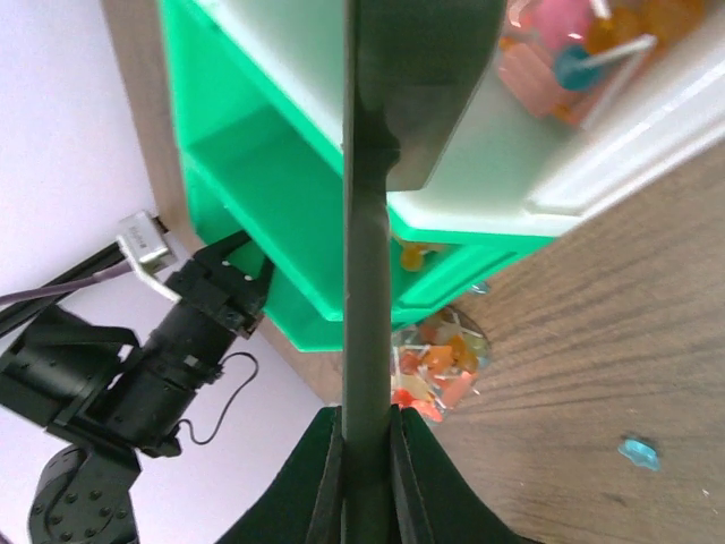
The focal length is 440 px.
camera to the surface at [41, 254] longer than camera to the surface at [644, 255]? Yes or no?
Yes
What's the straight distance from the surface at [41, 254] over to the surface at [644, 255]?
Roughly 818 mm
Which is further off, the surface at [690, 452] or the surface at [202, 300]?
The surface at [202, 300]
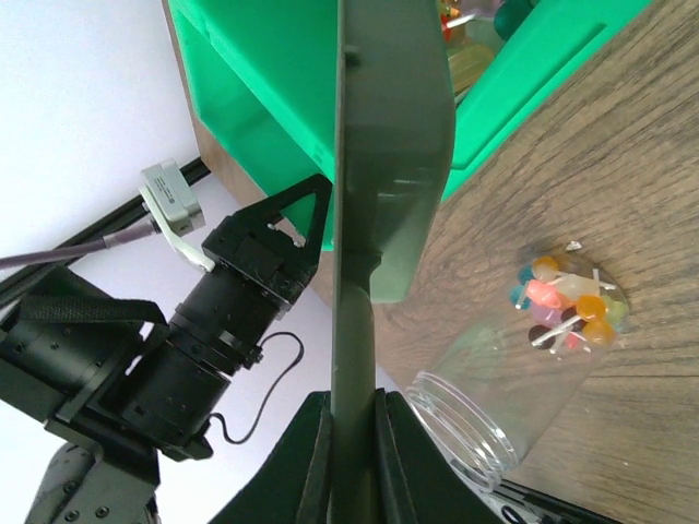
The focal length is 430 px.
camera to the surface at [602, 423] longer than camera to the surface at [506, 317]? Yes or no?
Yes
What's the straight distance from the surface at [506, 317] over to the surface at [602, 423]?
Roughly 163 mm
Which is further off, the surface at [284, 452] or the surface at [567, 429]?
The surface at [567, 429]
